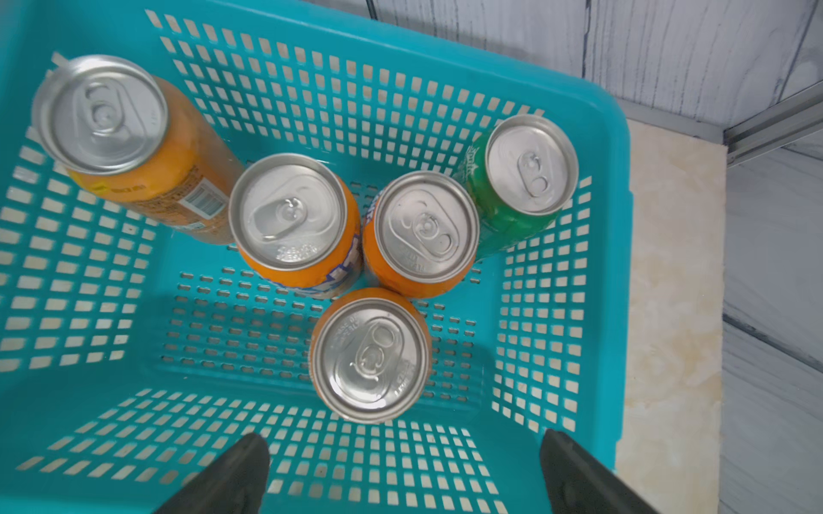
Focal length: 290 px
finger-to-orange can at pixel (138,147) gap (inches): 6
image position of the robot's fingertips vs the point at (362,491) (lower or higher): higher
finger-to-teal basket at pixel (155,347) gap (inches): 9
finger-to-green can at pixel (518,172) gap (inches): 5
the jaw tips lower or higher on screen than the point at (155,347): lower
